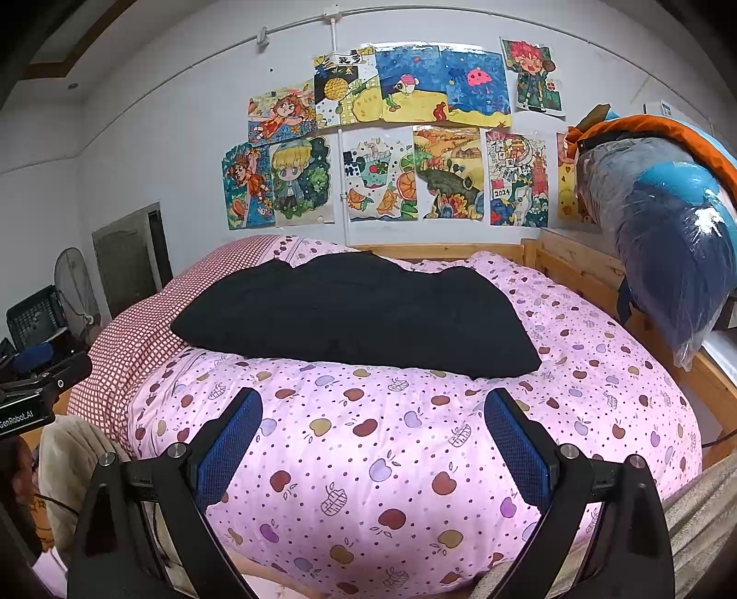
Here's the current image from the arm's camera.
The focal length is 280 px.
(1) Do you think the quilt near x=369, y=461 or the spot at x=304, y=224 is closer to the camera? Return JSON.
Solution: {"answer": "quilt near x=369, y=461"}
(2) Quick one: depth of the spot at x=271, y=319? Measure in inches. Return JSON.
Solution: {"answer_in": 13.6}
(3) Estimate how far from the lens the spot at x=568, y=274 is. Measure in inches. Return JSON.
Solution: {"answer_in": 27.2}
(4) So how far away from us is the spot at x=567, y=330 in this picture? Measure in inches. Return JSON.
Solution: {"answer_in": 15.2}
